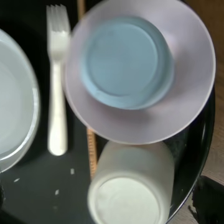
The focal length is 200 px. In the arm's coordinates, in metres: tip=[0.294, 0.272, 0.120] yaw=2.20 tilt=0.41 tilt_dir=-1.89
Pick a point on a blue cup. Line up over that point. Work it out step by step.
Blue cup: pixel (127, 59)
Where the gripper would land: (119, 147)
Error right in the picture ≈ 0.008 m
Error up in the picture ≈ 0.064 m
Picture right, in the arm's axes = (cos(yaw), sin(yaw)) = (cos(2.20), sin(2.20)) = (-0.589, 0.808)
Picture up, in the arm's axes = (-sin(yaw), cos(yaw)) = (-0.808, -0.589)
Move = error right · picture right + error up · picture up = 0.008 · (-0.589, 0.808) + 0.064 · (-0.808, -0.589) = (-0.056, -0.031) m
Goal = tip + move = (0.294, 0.272) + (-0.056, -0.031) = (0.238, 0.241) m
Length of the move = √((-0.056)² + (-0.031)²) = 0.064 m
Lined up before the move (within 0.02 m)? 0.064 ≥ 0.02, so no
